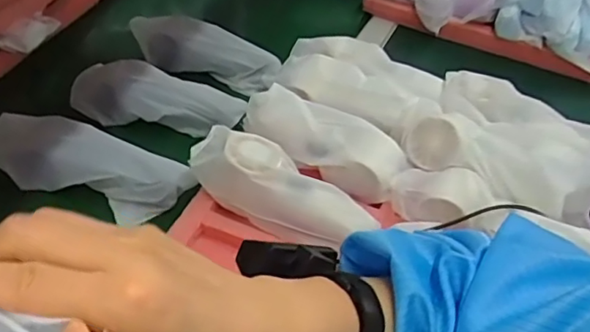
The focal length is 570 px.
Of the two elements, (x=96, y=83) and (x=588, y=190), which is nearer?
(x=588, y=190)

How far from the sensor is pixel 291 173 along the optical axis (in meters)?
0.506

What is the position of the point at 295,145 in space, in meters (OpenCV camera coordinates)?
(0.000, -0.021, 0.566)

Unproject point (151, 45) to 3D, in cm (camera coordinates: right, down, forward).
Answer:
(-17.9, -15.0, 69.9)

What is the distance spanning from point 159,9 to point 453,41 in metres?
0.504

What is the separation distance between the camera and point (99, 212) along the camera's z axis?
555mm

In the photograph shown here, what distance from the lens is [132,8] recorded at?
923 mm

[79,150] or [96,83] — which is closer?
[79,150]

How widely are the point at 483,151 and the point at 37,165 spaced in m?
0.427

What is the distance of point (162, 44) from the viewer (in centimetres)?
69.8

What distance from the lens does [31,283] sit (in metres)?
0.206

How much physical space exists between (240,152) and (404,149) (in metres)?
0.175

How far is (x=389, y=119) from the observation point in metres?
0.591

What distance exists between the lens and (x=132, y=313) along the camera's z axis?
0.695ft

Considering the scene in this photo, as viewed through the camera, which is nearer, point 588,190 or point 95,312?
point 95,312

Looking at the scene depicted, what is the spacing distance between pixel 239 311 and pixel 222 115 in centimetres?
38.2

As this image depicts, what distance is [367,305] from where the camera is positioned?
32.4 cm

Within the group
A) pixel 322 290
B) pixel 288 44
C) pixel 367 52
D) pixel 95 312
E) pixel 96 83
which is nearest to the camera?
pixel 95 312

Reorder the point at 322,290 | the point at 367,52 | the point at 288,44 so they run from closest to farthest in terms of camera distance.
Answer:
the point at 322,290 → the point at 367,52 → the point at 288,44

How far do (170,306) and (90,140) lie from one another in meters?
0.354

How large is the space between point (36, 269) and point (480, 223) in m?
0.395

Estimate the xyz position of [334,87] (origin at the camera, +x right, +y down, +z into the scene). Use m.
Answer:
(0.042, -0.083, 0.604)

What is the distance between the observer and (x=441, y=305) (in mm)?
366
